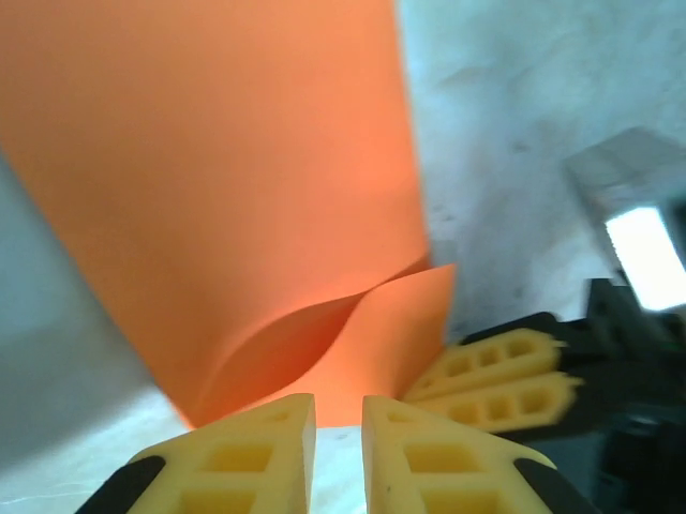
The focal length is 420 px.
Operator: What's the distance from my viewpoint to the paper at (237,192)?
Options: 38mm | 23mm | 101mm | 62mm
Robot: 101mm
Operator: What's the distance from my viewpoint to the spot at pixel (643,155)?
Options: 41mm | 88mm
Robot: 88mm
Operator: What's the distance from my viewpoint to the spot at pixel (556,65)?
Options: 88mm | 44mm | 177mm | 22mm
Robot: 177mm
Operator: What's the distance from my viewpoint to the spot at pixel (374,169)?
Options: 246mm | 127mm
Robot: 127mm
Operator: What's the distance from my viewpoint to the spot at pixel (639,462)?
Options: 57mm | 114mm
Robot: 114mm
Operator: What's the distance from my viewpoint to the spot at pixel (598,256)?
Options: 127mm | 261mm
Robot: 261mm
